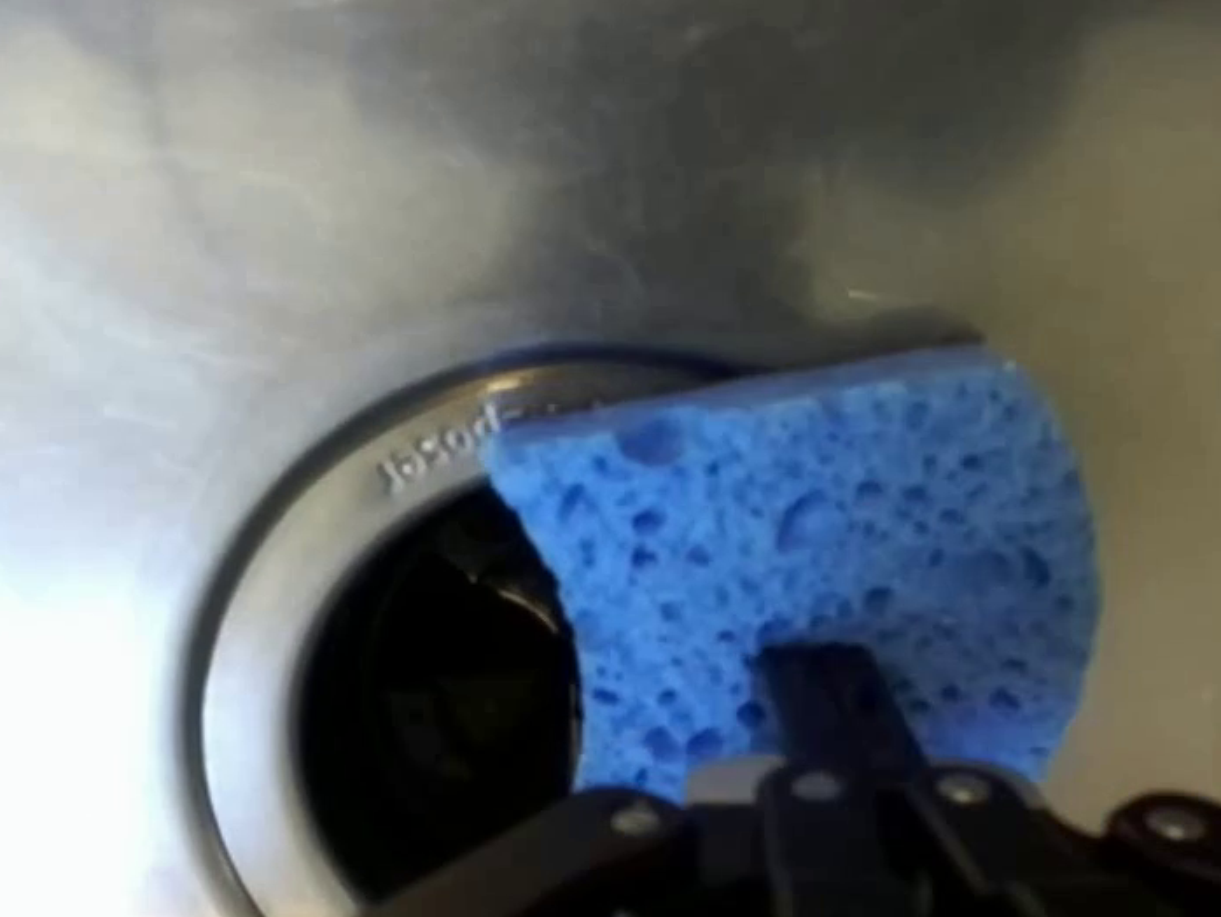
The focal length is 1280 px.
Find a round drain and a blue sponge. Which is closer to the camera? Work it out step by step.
Round drain: pixel (385, 658), depth ≈ 20.9 cm
Blue sponge: pixel (844, 501), depth ≈ 15.7 cm
Comparison: 15.7 < 20.9
Answer: blue sponge
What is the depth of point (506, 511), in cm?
19.6
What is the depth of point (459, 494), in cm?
18.9
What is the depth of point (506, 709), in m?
0.22
